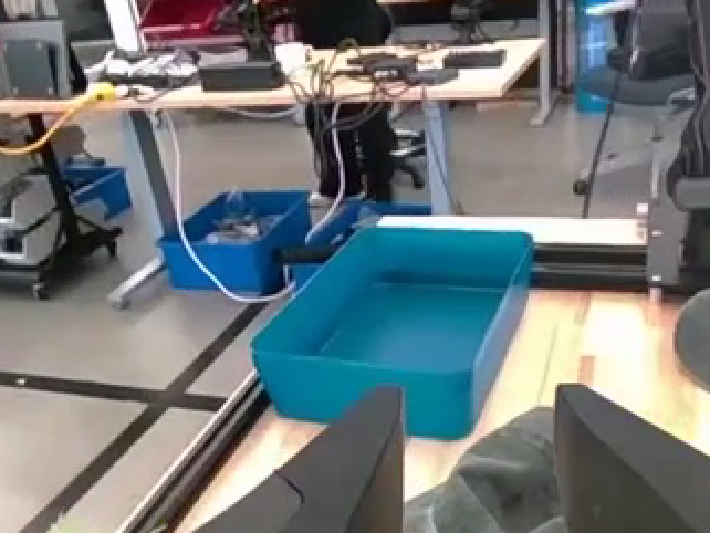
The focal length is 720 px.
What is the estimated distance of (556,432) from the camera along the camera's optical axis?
0.325 ft

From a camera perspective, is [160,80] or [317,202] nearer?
[160,80]

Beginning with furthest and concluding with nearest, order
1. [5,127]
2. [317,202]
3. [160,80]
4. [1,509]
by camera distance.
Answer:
[317,202] → [5,127] → [160,80] → [1,509]

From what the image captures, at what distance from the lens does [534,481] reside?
410mm

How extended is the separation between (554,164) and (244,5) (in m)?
1.597

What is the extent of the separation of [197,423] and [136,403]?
0.258 meters

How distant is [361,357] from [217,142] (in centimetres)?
354.5

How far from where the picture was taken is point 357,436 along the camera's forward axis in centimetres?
8.5

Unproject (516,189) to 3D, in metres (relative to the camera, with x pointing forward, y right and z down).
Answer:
(3.124, 0.716, -0.340)

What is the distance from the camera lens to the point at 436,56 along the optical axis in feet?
7.284

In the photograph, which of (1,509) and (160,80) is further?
(160,80)

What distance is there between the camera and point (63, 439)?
6.824 feet

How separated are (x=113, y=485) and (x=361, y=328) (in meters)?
1.390

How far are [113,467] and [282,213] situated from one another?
4.233 ft

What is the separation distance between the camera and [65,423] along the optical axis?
214.7 centimetres

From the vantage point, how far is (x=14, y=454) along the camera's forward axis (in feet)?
6.695

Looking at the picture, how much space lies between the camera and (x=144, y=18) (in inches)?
175.67

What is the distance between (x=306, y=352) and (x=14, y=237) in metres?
2.555

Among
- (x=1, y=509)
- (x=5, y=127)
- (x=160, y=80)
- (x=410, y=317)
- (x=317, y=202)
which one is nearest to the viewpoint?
(x=410, y=317)

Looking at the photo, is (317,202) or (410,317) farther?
(317,202)

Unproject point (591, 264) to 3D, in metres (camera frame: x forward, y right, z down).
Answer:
(0.735, 0.249, -0.002)

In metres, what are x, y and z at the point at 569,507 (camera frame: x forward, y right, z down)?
(0.092, 0.029, 0.032)

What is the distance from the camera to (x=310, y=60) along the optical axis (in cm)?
231.7
